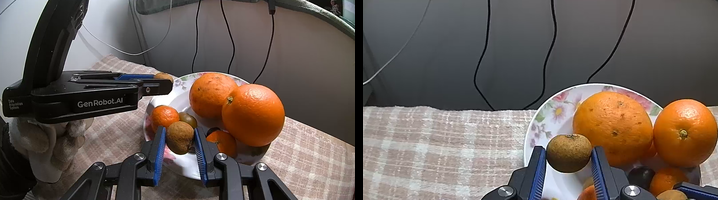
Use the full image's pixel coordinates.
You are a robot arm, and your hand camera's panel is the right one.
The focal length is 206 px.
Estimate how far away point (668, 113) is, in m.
0.158
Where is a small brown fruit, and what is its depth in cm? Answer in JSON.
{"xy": [569, 153], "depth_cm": 11.2}
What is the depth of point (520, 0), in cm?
25.8
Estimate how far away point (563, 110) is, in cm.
20.2
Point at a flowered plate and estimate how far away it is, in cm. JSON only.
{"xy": [539, 117], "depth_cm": 18.2}
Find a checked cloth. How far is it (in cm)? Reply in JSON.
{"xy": [406, 151], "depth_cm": 14.9}
